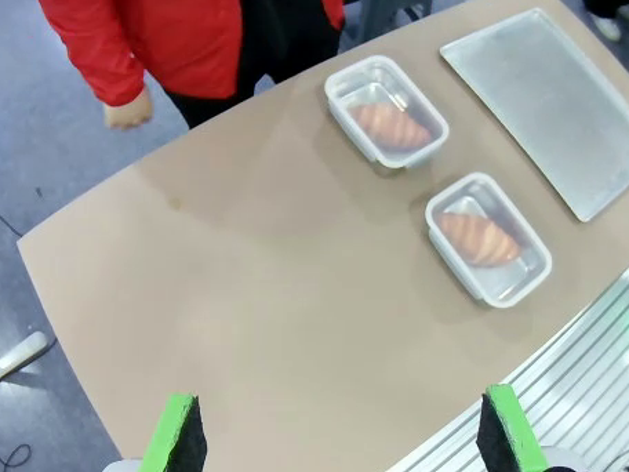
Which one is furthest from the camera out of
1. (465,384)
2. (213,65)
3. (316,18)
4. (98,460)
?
(98,460)

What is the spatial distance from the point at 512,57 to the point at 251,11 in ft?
1.65

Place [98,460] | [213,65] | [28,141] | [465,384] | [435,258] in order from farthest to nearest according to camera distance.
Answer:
1. [28,141]
2. [98,460]
3. [213,65]
4. [435,258]
5. [465,384]

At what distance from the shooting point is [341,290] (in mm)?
710

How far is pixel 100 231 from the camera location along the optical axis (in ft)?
2.36

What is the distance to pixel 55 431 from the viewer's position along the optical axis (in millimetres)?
1392

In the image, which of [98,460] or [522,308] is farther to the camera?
[98,460]

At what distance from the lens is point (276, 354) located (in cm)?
67.6

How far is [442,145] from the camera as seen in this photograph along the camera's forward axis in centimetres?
80.5

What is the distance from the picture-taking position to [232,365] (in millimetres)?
668

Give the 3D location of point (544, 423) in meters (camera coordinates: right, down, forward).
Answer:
(0.410, 0.333, 0.787)

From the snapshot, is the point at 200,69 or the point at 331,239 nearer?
the point at 331,239

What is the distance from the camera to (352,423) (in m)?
0.65

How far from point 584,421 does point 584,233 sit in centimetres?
35.3

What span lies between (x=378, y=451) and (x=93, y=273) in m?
0.49

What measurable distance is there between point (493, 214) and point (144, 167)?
1.805 feet

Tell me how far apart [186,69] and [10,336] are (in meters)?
1.25

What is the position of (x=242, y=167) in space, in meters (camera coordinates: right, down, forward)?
(-0.112, -0.106, 0.766)

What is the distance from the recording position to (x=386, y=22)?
5.430 ft

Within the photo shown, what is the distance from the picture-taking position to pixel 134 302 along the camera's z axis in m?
0.69

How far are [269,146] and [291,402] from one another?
389 mm

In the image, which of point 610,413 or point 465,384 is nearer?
point 465,384

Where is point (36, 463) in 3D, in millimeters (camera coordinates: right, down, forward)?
(-928, 727, 1351)
